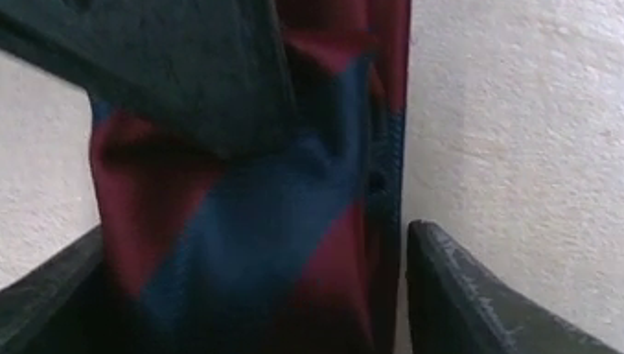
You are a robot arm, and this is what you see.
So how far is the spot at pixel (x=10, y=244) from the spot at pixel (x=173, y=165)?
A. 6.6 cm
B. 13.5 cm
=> A
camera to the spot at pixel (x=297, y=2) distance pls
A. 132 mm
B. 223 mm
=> A
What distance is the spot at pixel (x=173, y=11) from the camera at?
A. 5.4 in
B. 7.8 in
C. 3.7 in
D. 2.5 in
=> C
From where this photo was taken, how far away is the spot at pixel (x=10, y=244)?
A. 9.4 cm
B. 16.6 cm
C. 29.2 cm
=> B
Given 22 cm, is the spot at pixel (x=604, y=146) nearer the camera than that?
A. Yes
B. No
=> A
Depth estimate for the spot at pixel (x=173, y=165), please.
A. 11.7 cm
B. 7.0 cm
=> A
